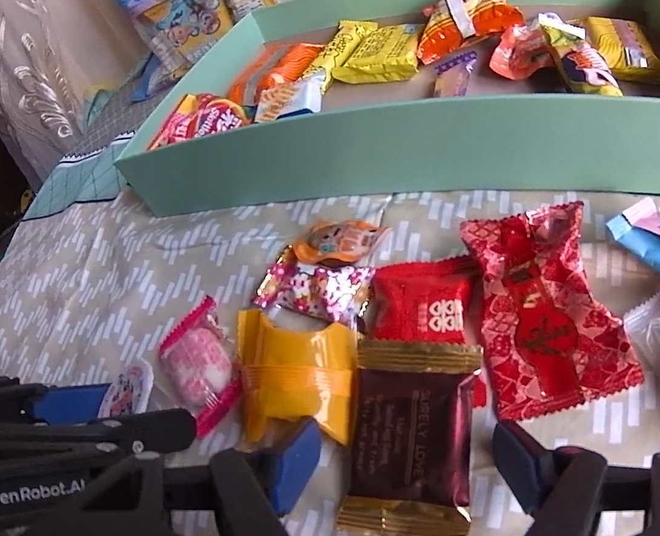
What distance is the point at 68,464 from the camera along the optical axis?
0.362 ft

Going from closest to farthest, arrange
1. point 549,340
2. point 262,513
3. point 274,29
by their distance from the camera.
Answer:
point 262,513 < point 549,340 < point 274,29

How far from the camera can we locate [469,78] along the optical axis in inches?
11.56

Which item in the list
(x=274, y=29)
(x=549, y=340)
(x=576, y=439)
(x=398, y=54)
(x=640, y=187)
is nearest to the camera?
(x=576, y=439)

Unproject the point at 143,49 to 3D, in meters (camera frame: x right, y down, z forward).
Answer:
(-0.306, -0.349, 0.620)

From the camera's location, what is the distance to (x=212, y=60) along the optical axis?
0.37 m

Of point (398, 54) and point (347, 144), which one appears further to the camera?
point (398, 54)

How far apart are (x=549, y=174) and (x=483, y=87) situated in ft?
0.36

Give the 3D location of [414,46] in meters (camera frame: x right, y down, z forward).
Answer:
(0.058, -0.171, 0.314)

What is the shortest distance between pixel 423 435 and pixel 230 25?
0.46 metres

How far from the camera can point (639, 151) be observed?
0.573ft

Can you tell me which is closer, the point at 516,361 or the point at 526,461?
the point at 526,461

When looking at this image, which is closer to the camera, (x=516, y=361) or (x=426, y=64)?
(x=516, y=361)

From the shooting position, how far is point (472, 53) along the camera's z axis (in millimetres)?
285

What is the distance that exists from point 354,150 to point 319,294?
77mm

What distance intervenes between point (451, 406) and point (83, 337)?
10.00 inches

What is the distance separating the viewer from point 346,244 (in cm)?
21.8

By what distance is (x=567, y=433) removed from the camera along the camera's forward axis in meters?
0.14

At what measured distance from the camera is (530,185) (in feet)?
0.71

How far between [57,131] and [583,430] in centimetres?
74.1

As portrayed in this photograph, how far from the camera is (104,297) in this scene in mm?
299

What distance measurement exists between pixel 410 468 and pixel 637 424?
89 mm

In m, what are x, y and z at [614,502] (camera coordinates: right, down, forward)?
(0.055, 0.046, 0.068)
